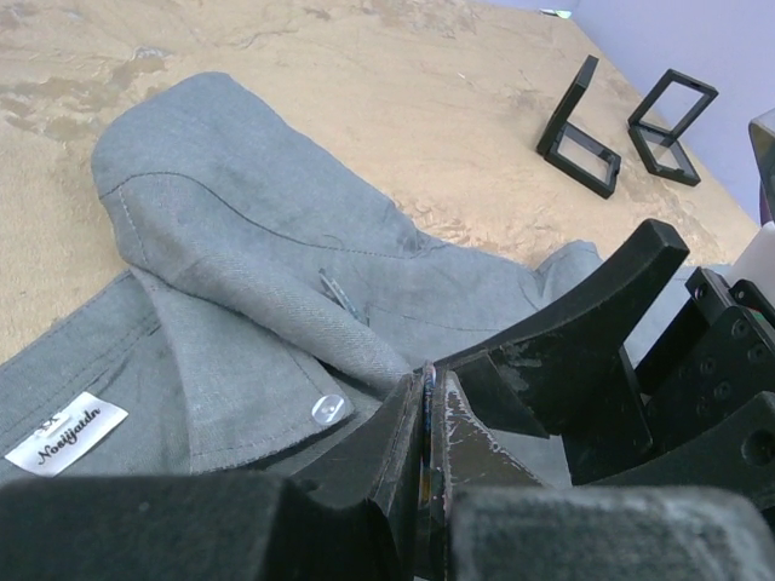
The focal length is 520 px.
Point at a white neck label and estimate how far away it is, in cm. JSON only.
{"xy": [81, 424], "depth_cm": 19.8}
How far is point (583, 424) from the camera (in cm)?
19.1
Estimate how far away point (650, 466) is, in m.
0.134
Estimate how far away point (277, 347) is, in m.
0.207
